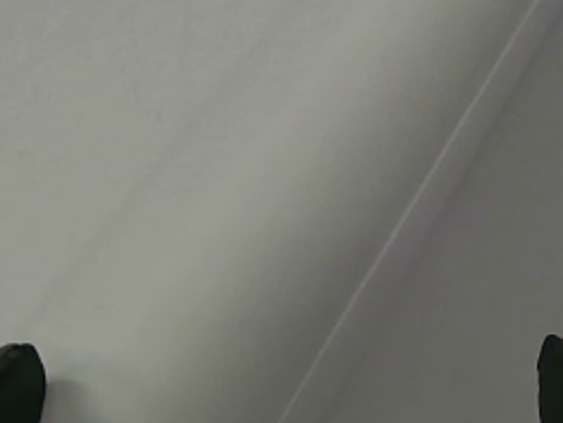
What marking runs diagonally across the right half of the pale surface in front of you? A thin, straight, lighter line runs diagonally across it.
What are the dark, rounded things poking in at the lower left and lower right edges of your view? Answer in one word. Fingers
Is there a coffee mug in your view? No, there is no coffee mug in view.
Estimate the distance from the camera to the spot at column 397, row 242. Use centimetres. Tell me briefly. 18.3cm from the camera.
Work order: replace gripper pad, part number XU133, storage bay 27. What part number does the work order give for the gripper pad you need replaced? The part number is XU133.
